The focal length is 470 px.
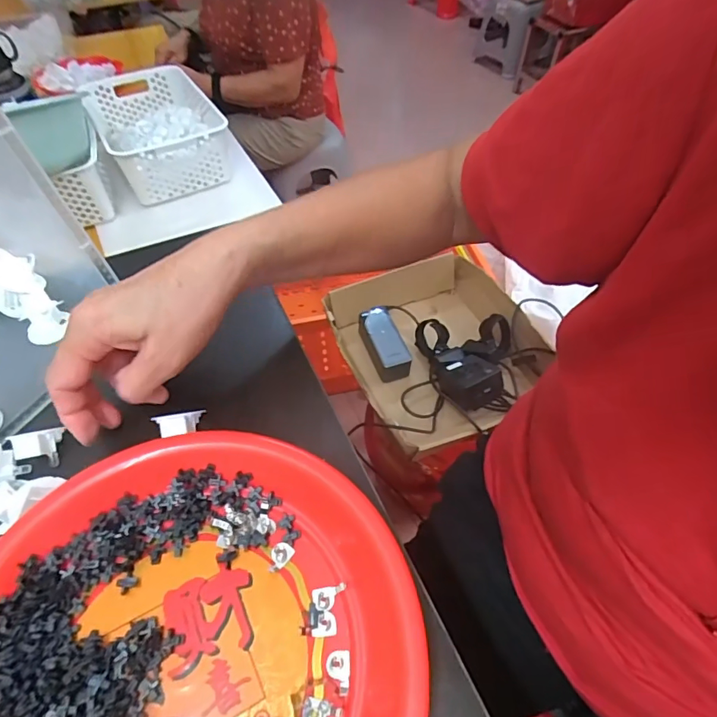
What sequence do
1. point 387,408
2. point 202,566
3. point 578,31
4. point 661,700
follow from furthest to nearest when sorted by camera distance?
point 578,31 → point 387,408 → point 661,700 → point 202,566

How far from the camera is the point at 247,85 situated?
1.157 m

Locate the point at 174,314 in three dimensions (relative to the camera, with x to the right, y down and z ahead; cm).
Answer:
(-10.4, -2.5, 26.7)

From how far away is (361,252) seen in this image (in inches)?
13.73

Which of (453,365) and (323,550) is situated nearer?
(323,550)

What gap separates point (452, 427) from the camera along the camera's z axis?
0.740 metres

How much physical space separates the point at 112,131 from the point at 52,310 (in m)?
0.835

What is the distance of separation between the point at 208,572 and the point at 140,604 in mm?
37

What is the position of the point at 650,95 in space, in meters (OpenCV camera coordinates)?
(0.118, -0.106, 0.191)

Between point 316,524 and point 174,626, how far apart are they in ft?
0.289

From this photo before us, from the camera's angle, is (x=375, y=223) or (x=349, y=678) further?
(x=375, y=223)

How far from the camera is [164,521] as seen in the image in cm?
27.6

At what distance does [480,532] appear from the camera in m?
0.421

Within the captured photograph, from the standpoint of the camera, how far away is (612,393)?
25.0 centimetres

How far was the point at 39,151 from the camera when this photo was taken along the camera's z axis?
719mm

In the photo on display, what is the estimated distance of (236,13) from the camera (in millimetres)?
1134

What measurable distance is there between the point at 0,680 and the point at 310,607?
0.489ft

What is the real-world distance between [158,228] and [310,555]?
799 mm

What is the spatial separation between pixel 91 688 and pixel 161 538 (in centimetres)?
7.2

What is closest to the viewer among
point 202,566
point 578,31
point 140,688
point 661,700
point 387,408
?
point 140,688

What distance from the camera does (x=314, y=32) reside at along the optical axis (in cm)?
122.4

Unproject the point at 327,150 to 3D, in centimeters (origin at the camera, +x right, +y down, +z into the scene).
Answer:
(-10.3, -69.7, 158.0)
